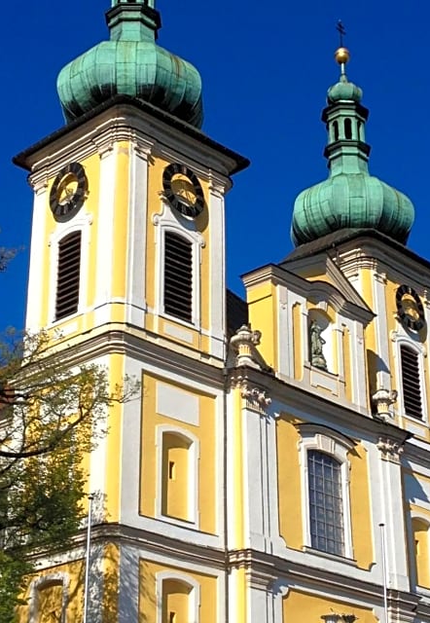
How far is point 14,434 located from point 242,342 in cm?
580

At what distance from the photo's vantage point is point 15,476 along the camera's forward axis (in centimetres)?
2302

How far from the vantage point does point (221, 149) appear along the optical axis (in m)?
32.0

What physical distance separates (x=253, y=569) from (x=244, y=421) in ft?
11.3

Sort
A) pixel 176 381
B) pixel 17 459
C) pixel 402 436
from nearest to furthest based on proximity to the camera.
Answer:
pixel 17 459 → pixel 176 381 → pixel 402 436

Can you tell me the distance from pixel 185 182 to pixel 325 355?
19.6 feet

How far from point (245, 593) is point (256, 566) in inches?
26.8

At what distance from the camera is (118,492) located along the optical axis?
26.0 metres

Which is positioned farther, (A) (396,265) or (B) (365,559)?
(A) (396,265)

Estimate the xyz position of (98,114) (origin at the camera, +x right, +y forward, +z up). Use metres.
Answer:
(-2.77, 30.54, 4.69)

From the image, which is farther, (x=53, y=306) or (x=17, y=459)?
(x=53, y=306)

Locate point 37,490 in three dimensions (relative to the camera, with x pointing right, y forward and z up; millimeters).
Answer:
(-3209, 23158, -3226)

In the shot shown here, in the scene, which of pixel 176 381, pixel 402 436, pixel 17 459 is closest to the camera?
pixel 17 459

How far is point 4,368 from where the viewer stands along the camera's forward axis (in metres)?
22.8

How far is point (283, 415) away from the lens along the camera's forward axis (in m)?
30.4

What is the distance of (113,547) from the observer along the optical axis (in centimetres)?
2550

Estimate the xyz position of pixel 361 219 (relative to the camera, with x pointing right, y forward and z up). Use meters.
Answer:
(4.35, 38.09, 2.73)

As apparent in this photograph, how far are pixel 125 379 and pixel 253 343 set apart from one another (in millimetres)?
4557

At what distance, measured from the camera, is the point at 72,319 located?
29.3m

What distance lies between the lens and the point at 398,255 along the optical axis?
123ft

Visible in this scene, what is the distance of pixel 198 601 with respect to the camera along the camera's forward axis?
2691cm

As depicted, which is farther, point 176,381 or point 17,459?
point 176,381

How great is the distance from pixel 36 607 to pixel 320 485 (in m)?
7.75
